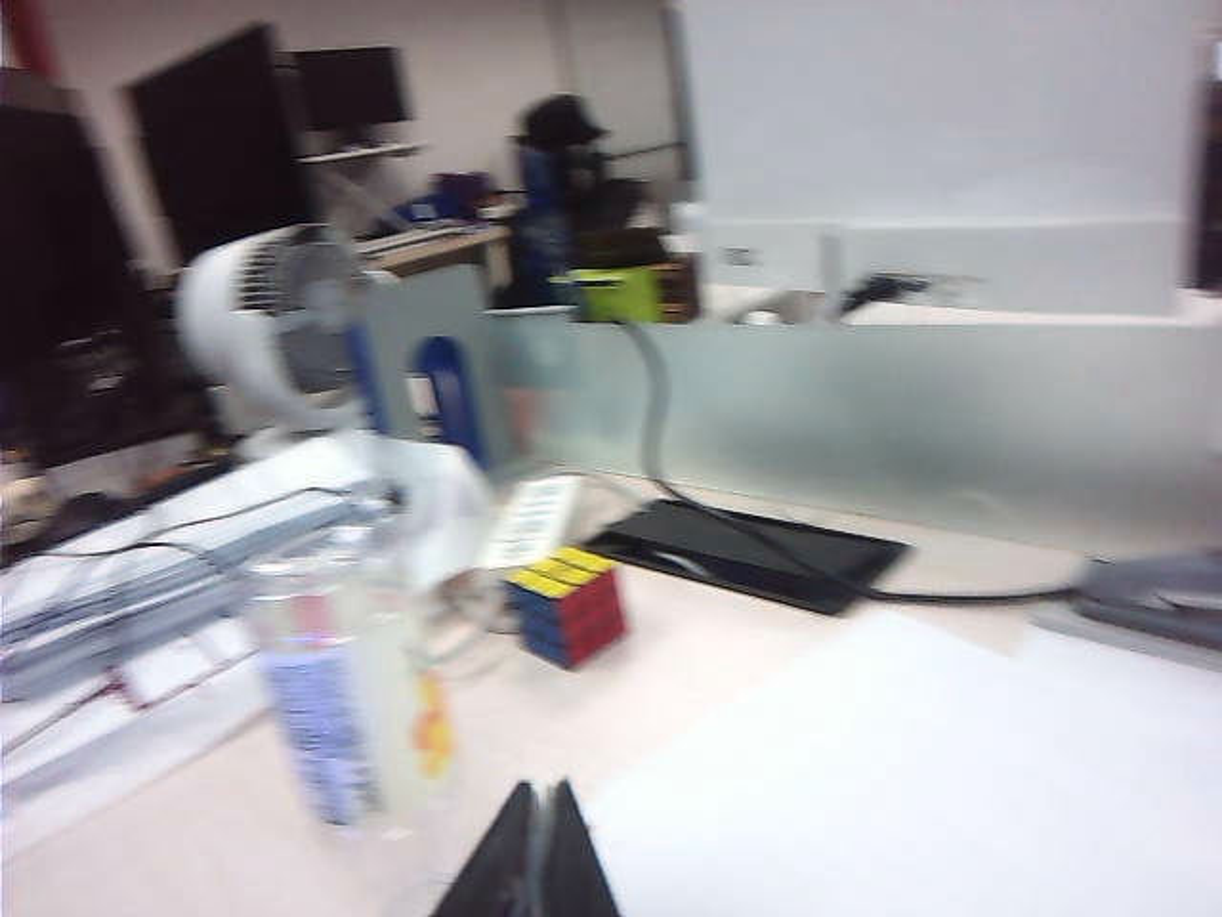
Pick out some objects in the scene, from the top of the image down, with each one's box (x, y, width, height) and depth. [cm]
- black monitor: [128, 25, 187, 237], 148.0 cm
- black monitor: [294, 46, 118, 88], 391.0 cm
- black monitor: [0, 71, 189, 397], 121.2 cm
- white fan: [178, 224, 200, 208], 97.7 cm
- green box: [569, 266, 94, 57], 110.1 cm
- white power strip: [479, 476, 101, 93], 74.1 cm
- clear plastic bottle: [248, 516, 206, 309], 32.7 cm
- rubik's cube: [506, 548, 120, 121], 58.0 cm
- white paper sheet: [590, 615, 632, 302], 45.5 cm
- white paper sheet: [120, 638, 96, 67], 63.3 cm

